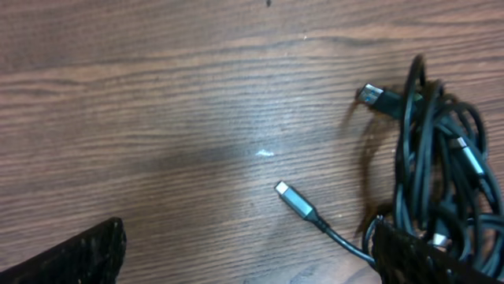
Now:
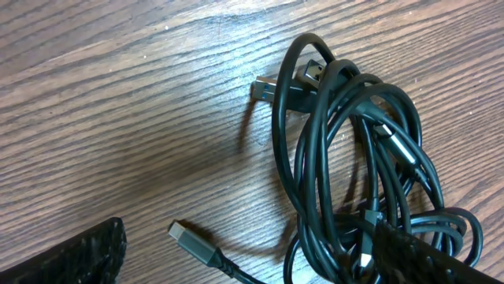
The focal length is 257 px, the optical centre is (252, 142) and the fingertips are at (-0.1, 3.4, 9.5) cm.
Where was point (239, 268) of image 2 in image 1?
[330, 228]
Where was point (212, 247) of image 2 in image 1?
[309, 206]
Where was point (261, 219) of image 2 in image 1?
[347, 196]
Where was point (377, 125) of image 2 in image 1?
[452, 138]
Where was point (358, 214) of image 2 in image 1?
[434, 204]
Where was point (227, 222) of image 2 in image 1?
[319, 191]
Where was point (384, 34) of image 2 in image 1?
[461, 74]
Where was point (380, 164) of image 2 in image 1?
[452, 170]
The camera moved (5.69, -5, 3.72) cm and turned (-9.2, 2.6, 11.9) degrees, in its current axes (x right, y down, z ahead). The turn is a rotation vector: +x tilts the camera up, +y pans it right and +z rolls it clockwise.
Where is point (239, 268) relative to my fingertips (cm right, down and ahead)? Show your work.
Same point in image 1: (330, 228)
Lens distortion: small
Without the rotation = (330, 228) rotated by (9.2, -2.6, -11.9) degrees = (326, 168)
Shift in y = 168 - 268 = -100 px
Pixels from centre = 168 - 142 = 26 px
Depth = (focal length × move down - pixels from centre × move ahead) / shift = (257 × (-5) - 26 × 3.72) / (-100) = (-1285 - 96.72) / (-100) = -1381.72 / (-100) = 13.8 cm
Right of the camera = (x - centre x) × depth / focal length = (239 - 252) × 13.8 / 257 = -0.7 cm
Down from the camera = (y - centre y) × depth / focal length = (268 - 142) × 13.8 / 257 = 6.8 cm
Offset = (right, down, depth) - fingertips = (-0.7, 6.8, 13.8) - (-0.1, 3.4, 9.5) = (-0.6, 3.4, 4.3) cm
Between the fingers? no
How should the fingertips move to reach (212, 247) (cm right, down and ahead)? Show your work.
Same point in image 1: (309, 206)
Lens distortion: small
Without the rotation = (309, 206) rotated by (9.2, -2.6, -11.9) degrees = (303, 152)
Shift in y = 152 - 247 = -95 px
Pixels from centre = 152 - 142 = 10 px
Depth = (focal length × move down - pixels from centre × move ahead) / shift = (257 × (-5) - 10 × 3.72) / (-95) = (-1285 - 37.2) / (-95) = -1322.2 / (-95) = 13.9 cm
Right of the camera = (x - centre x) × depth / focal length = (212 - 252) × 13.9 / 257 = -2.2 cm
Down from the camera = (y - centre y) × depth / focal length = (247 - 142) × 13.9 / 257 = 5.7 cm
Offset = (right, down, depth) - fingertips = (-2.2, 5.7, 13.9) - (-0.1, 3.4, 9.5) = (-2.1, 2.3, 4.4) cm
Between the fingers? no
